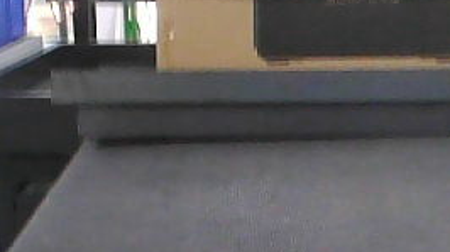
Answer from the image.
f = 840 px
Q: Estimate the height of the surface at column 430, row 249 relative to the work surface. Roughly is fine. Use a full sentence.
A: Measured up from the work surface, the surface at column 430, row 249 is at 0.00 metres.
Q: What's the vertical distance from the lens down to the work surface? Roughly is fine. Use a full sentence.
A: The camera is 0.24 metres above the work surface.
